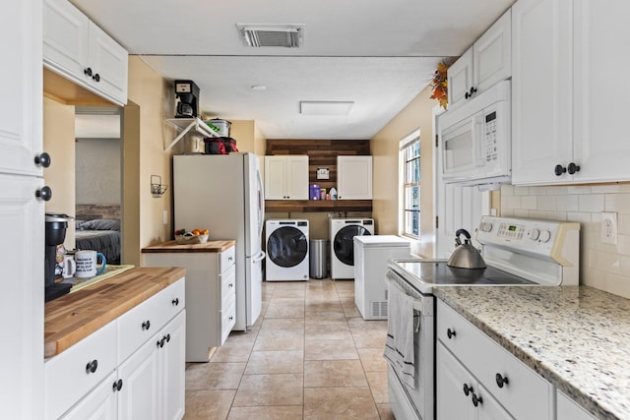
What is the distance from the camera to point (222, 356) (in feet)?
10.00

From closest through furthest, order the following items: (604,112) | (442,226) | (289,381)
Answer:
(604,112)
(289,381)
(442,226)

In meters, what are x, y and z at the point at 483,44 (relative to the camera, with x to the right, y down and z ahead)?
(0.89, -0.87, 1.95)

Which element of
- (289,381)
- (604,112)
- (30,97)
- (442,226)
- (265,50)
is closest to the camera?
(30,97)

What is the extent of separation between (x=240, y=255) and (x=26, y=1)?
272 cm

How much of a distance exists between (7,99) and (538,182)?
175 centimetres

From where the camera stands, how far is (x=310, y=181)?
21.5 feet

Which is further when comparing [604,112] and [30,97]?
[604,112]

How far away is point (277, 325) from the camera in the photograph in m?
3.79

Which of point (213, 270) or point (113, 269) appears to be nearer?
point (113, 269)

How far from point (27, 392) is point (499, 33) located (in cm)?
223

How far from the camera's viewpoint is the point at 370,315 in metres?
3.91

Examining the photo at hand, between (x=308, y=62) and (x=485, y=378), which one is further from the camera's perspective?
(x=308, y=62)

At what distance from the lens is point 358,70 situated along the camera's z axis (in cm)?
317

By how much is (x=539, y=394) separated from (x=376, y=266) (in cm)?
306

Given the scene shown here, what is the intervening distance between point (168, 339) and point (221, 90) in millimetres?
2633

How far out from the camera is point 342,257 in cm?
586

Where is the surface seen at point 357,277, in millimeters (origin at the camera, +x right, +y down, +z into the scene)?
(496, 787, 4297)

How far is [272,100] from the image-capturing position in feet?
13.3

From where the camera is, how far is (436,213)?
3336 millimetres

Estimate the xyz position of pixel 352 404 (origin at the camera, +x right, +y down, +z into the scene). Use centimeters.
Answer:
(24, 122, 231)

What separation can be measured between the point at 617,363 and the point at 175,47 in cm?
240

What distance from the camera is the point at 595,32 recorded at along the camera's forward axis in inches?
46.4
